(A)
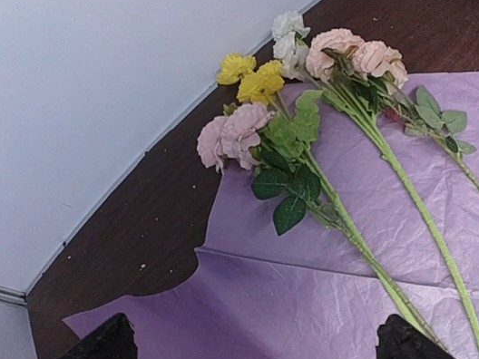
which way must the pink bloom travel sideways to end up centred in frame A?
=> left
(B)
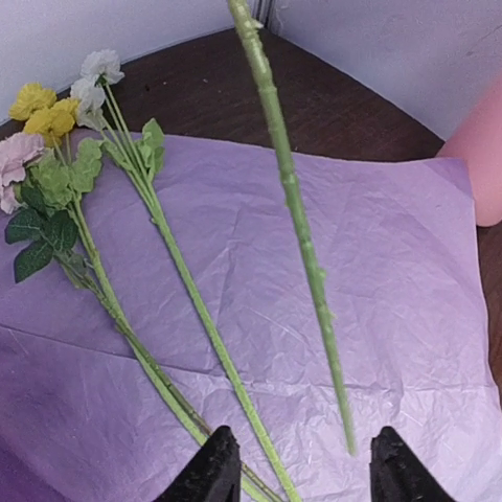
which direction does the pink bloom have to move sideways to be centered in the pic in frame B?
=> right
